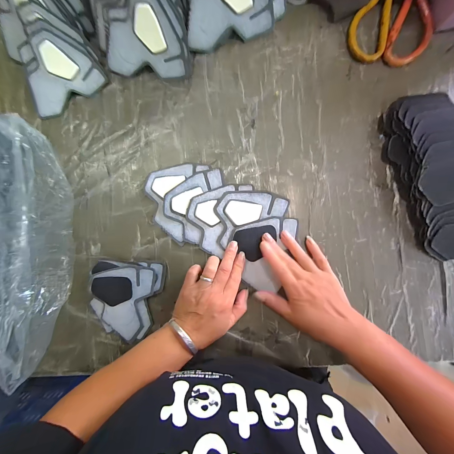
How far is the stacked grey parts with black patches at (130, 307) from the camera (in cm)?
36.5
